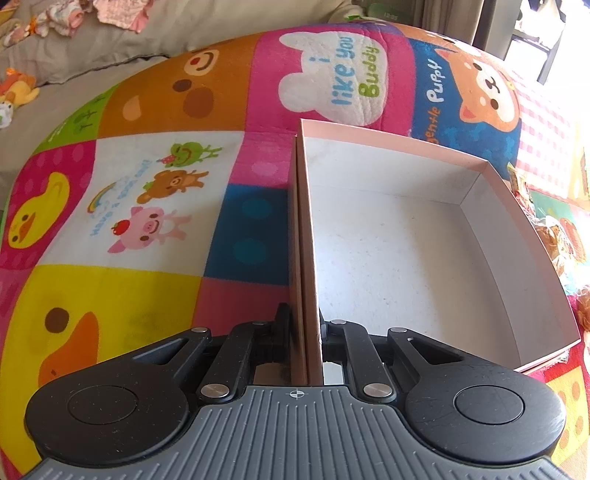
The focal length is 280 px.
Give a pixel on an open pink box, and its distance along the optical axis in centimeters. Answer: column 387, row 251, 19.9 cm
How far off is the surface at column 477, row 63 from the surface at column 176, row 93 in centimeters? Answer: 42.8 cm
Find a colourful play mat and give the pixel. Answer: column 148, row 207
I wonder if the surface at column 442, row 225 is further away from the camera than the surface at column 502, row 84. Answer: Nope
